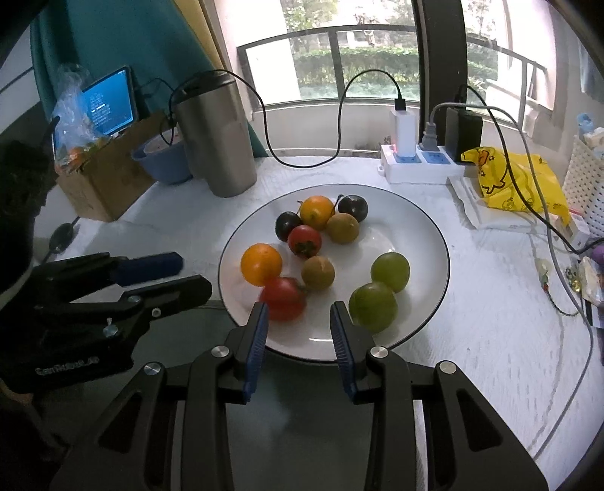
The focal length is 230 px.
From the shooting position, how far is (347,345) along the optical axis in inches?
3.30

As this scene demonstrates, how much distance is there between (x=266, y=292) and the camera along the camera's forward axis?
5.78 inches

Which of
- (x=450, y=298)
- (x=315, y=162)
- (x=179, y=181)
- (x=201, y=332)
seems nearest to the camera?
(x=450, y=298)

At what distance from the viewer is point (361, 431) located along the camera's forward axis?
10.1 cm

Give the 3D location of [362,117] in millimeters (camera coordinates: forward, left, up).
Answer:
(1495, -480, 962)

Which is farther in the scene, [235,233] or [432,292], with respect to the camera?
[235,233]

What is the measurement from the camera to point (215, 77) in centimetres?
20.7

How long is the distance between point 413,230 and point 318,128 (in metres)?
1.775

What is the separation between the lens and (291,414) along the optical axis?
4.59 inches

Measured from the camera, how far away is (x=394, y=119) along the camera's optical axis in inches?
9.34

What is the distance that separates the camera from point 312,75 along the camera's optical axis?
4.692 feet

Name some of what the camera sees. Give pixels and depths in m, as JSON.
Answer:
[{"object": "smaller tomato", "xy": [304, 241], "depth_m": 0.181}, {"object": "orange", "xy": [261, 264], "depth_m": 0.164}, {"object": "large red tomato", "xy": [282, 298], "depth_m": 0.142}, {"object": "brown fruit", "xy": [318, 272], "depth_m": 0.162}, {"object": "plate", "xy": [396, 219], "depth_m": 0.197}]

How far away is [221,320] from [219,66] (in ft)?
1.167

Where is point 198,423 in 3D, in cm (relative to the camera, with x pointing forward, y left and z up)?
(4.4, 2.7, -4.7)

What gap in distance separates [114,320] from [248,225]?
0.150 m

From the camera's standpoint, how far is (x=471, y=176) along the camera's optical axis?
0.216m

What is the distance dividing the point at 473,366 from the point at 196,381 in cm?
16.3

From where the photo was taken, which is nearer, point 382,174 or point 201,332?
point 201,332
